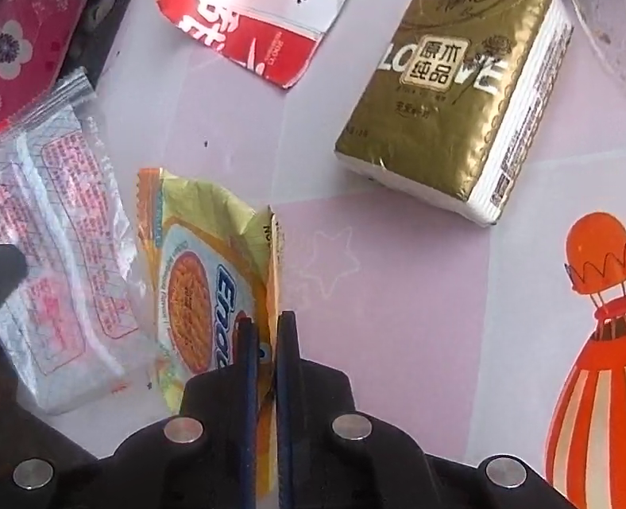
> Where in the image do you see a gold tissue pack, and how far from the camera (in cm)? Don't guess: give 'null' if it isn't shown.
459,87, 13.4 cm
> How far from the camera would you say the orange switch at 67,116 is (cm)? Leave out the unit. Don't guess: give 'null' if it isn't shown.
null
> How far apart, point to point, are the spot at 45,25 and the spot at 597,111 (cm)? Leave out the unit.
218.4
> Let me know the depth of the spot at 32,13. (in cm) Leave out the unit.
163.5
